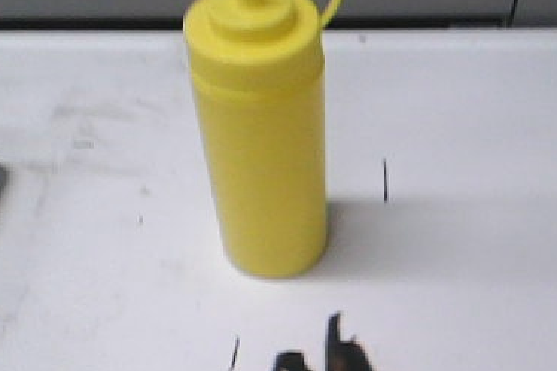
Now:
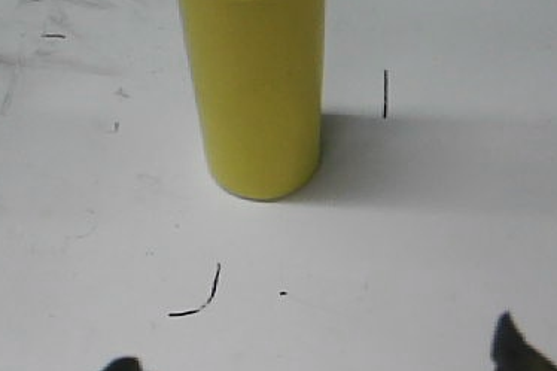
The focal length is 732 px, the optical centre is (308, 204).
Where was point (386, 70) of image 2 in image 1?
[385, 160]
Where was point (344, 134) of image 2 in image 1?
[349, 218]
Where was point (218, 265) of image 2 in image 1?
[236, 340]
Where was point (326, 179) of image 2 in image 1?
[335, 258]
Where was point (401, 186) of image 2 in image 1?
[401, 264]
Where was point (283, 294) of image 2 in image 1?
hidden
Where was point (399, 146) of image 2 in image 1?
[397, 228]
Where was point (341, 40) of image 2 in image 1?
[341, 138]
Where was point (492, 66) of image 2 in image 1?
[478, 154]
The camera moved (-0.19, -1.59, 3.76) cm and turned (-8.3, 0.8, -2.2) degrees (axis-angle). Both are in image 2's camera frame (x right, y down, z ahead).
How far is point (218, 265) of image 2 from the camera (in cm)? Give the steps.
Same point in image 1: (236, 340)
Lens distortion: small
Corrected for the turn = (236, 340) rotated by (8.3, -0.8, 2.2) degrees = (224, 230)
Disparity in y = 230 − 265 = -35 px
Pixels from centre = 230 − 204 = 26 px
Depth = (focal length × move down − pixels from centre × move ahead) ÷ disparity = (732 × (-1.59) − 26 × 3.76) ÷ (-35) = (-1163.88 − 97.76) ÷ (-35) = -1261.64 ÷ (-35) = 36.0 cm
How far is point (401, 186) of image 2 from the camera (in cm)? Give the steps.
Same point in image 1: (401, 264)
Lens distortion: small
Corrected for the turn = (401, 264) rotated by (8.3, -0.8, 2.2) degrees = (390, 161)
Disparity in y = 161 − 186 = -25 px
Pixels from centre = 161 − 204 = -43 px
Depth = (focal length × move down − pixels from centre × move ahead) ÷ disparity = (732 × (-1.59) − (-43) × 3.76) ÷ (-25) = (-1163.88 − (-161.68)) ÷ (-25) = -1002.2 ÷ (-25) = 40.1 cm
